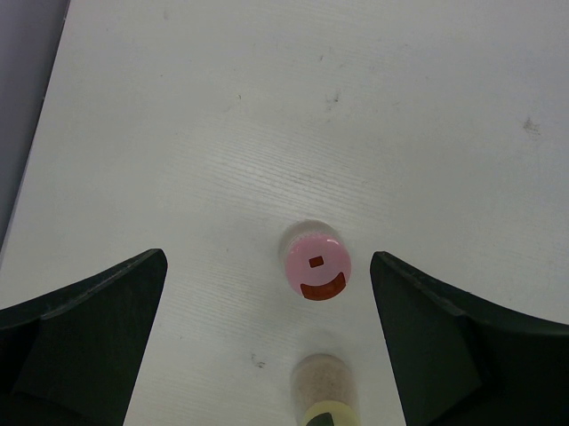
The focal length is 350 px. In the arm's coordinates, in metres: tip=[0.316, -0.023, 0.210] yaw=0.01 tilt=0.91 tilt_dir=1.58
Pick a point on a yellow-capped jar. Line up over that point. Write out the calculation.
Yellow-capped jar: pixel (325, 399)
Where the gripper would land: (275, 241)
Offset right in the picture ≈ 0.042 m
Offset up in the picture ≈ -0.121 m
Picture right, in the arm's axes = (cos(yaw), sin(yaw)) = (cos(0.01), sin(0.01)) = (1.000, 0.010)
Picture up, in the arm's axes = (-sin(yaw), cos(yaw)) = (-0.010, 1.000)
Move = offset right * picture right + offset up * picture up = 0.042 * (1.000, 0.010) + (-0.121) * (-0.010, 1.000) = (0.043, -0.121) m
New position = tip + move = (0.316, -0.023) + (0.043, -0.121) = (0.359, -0.144) m
Distance to move = sqrt(0.043^2 + (-0.121)^2) = 0.128 m
Lined up already (within 0.02 m)? 0.128 >= 0.02, so no
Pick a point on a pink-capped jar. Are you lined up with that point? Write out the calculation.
Pink-capped jar: pixel (315, 264)
Where the gripper would land: (275, 241)
Offset right in the picture ≈ 0.030 m
Offset up in the picture ≈ -0.012 m
Picture right, in the arm's axes = (cos(yaw), sin(yaw)) = (cos(0.01), sin(0.01)) = (1.000, 0.010)
Picture up, in the arm's axes = (-sin(yaw), cos(yaw)) = (-0.010, 1.000)
Move = offset right * picture right + offset up * picture up = 0.030 * (1.000, 0.010) + (-0.012) * (-0.010, 1.000) = (0.030, -0.012) m
New position = tip + move = (0.316, -0.023) + (0.030, -0.012) = (0.346, -0.035) m
Distance to move = sqrt(0.030^2 + (-0.012)^2) = 0.032 m
Lined up (within 0.02 m)? 0.032 >= 0.02, so no
